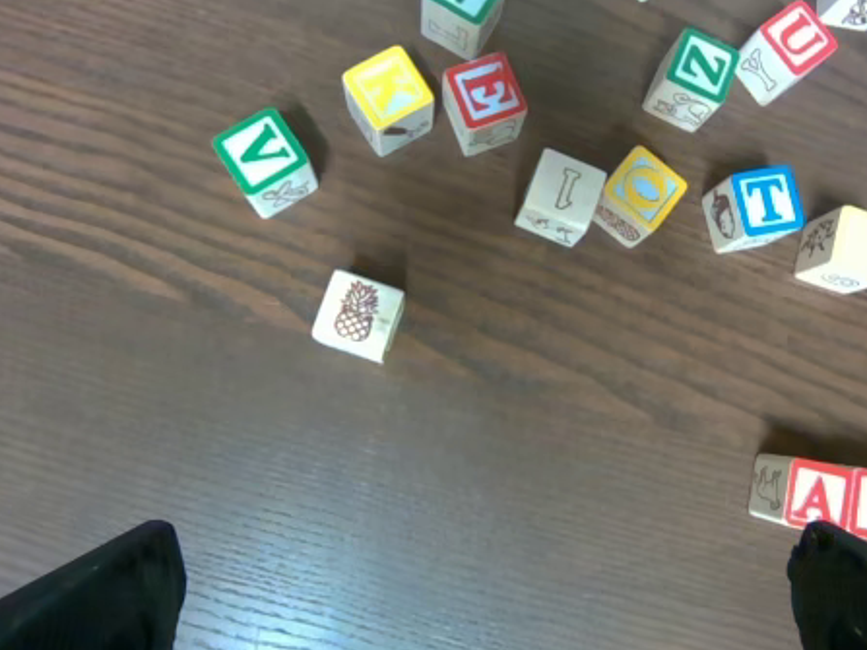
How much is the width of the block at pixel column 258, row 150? 3.0cm
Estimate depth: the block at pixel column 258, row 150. 26.1cm
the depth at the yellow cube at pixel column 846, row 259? 28.5cm
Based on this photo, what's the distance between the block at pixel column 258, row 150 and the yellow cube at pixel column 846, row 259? 26.3cm
